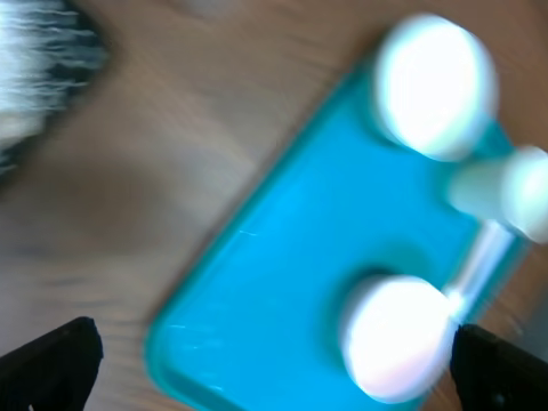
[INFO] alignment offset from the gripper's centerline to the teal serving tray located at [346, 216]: 67 millimetres right, 96 millimetres down
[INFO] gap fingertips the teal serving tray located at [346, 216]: 276 millimetres
